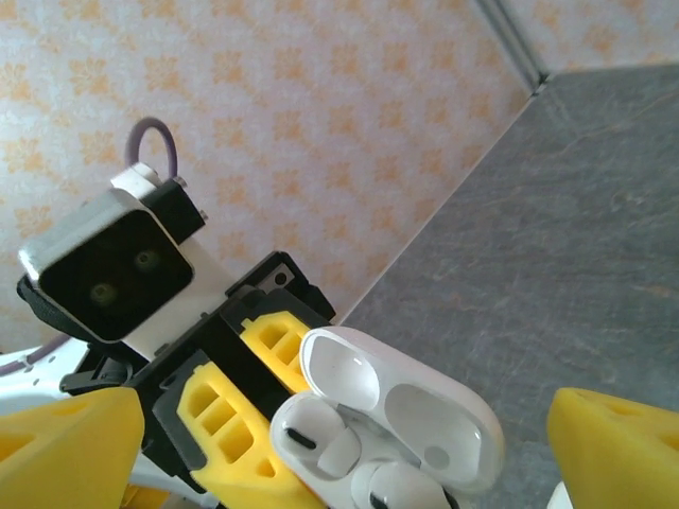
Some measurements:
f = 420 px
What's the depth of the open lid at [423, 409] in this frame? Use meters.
The camera is 0.098 m from the open lid at [423, 409].
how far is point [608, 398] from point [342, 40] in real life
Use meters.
Around 0.700 m.
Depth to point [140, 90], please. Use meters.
I'd say 0.599 m.
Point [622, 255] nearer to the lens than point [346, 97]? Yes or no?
Yes.
